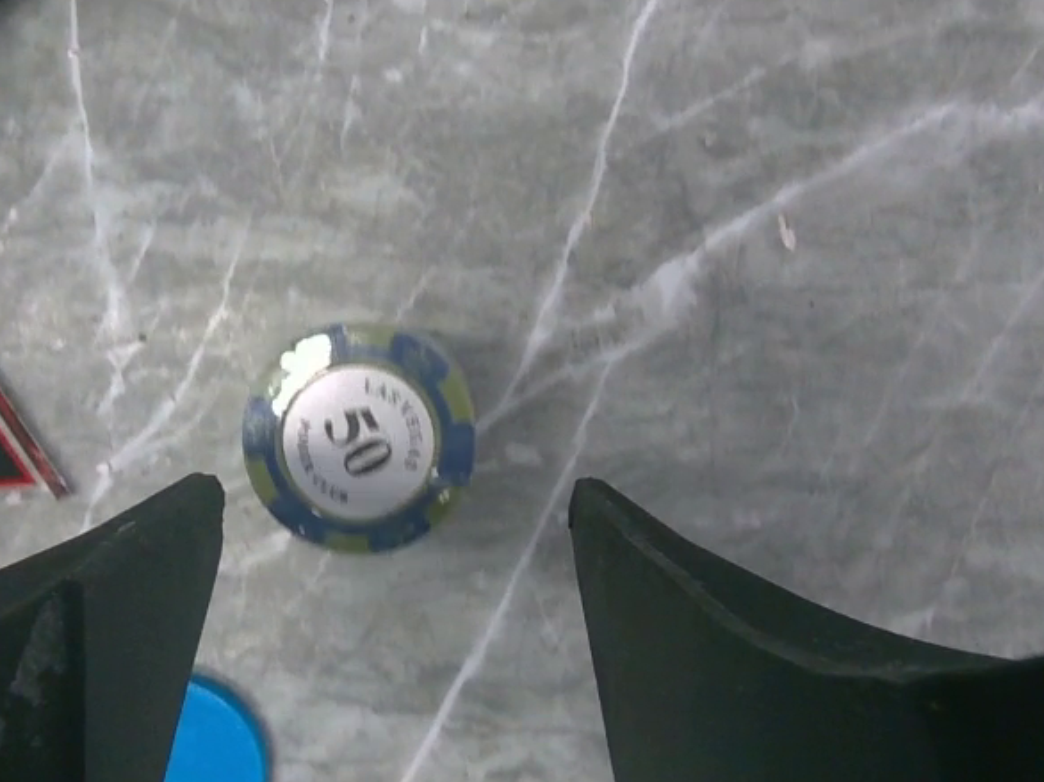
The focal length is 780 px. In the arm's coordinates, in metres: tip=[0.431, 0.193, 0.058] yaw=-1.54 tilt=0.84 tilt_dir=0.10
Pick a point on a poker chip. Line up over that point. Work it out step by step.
Poker chip: pixel (358, 431)
Where the gripper would land: (392, 494)
Error right in the picture ≈ -0.004 m
Error up in the picture ≈ 0.014 m
Picture right, in the arm's axes = (cos(yaw), sin(yaw)) = (cos(-1.54), sin(-1.54)) = (0.031, -1.000)
Picture up, in the arm's axes = (-sin(yaw), cos(yaw)) = (1.000, 0.031)
Move = error right × picture right + error up × picture up = -0.004 × (0.031, -1.000) + 0.014 × (1.000, 0.031) = (0.014, 0.004) m
New position = tip + move = (0.431, 0.193) + (0.014, 0.004) = (0.445, 0.197) m
Distance to move = √(0.014² + 0.004²) = 0.015 m
Lined up before the move (within 0.02 m)? 0.015 < 0.02, so yes
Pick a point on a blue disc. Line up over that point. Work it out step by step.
Blue disc: pixel (216, 766)
Where the gripper would land: (392, 494)
Error right in the picture ≈ -0.051 m
Error up in the picture ≈ -0.078 m
Picture right, in the arm's axes = (cos(yaw), sin(yaw)) = (cos(-1.54), sin(-1.54)) = (0.031, -1.000)
Picture up, in the arm's axes = (-sin(yaw), cos(yaw)) = (1.000, 0.031)
Move = error right × picture right + error up × picture up = -0.051 × (0.031, -1.000) + (-0.078) × (1.000, 0.031) = (-0.080, 0.049) m
New position = tip + move = (0.431, 0.193) + (-0.080, 0.049) = (0.351, 0.242) m
Distance to move = √((-0.080)² + 0.049²) = 0.094 m
Lined up before the move (within 0.02 m)? 0.094 ≥ 0.02, so no
